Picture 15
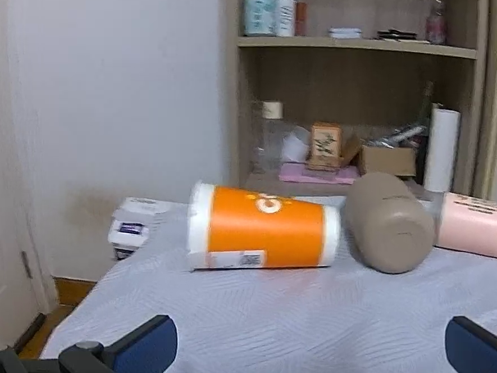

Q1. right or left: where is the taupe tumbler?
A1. right

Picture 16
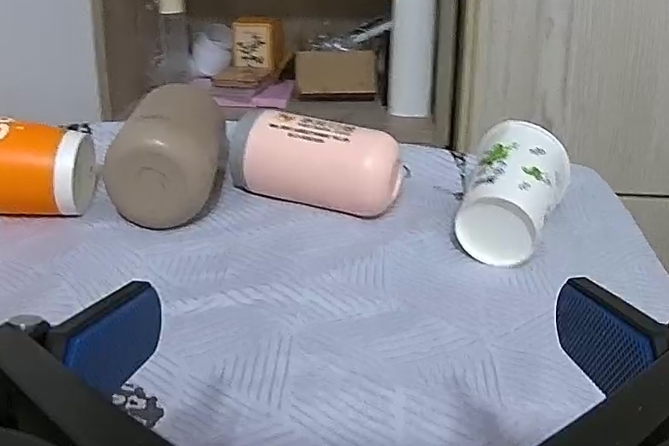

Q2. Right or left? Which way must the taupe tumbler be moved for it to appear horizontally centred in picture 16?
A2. right

